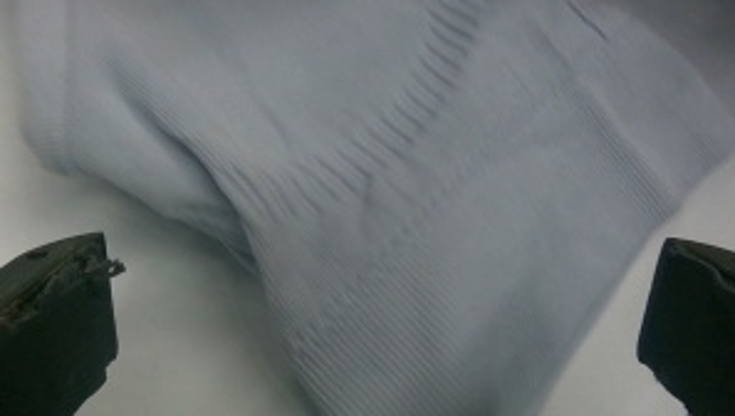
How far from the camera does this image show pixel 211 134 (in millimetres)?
132

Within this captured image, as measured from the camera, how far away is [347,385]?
12.1cm

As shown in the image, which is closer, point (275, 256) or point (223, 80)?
point (275, 256)

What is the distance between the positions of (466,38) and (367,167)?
0.191ft

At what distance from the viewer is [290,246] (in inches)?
4.88

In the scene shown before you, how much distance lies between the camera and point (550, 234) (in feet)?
0.516

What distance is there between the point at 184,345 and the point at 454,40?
119mm

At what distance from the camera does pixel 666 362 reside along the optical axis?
0.280 ft

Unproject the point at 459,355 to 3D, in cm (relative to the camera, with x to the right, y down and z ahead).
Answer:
(2.1, 3.4, 12.5)

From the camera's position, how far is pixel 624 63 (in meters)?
0.190

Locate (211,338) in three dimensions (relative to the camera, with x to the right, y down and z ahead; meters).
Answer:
(-0.042, 0.035, 0.140)

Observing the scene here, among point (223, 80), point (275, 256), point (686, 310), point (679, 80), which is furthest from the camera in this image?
point (679, 80)

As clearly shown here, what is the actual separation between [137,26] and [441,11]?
9.2cm

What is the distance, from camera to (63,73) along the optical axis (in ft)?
0.417

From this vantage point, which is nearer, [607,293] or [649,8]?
[607,293]

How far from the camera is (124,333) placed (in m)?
0.137

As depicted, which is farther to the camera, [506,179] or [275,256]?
[506,179]

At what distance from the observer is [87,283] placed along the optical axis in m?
0.076

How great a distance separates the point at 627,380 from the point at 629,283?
0.032m

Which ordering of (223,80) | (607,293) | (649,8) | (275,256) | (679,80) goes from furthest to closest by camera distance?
(649,8), (679,80), (607,293), (223,80), (275,256)

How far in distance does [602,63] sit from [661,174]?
43 millimetres

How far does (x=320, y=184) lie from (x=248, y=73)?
0.043 metres

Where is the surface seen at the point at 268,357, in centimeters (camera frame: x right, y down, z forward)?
(-2.7, 4.0, 14.0)
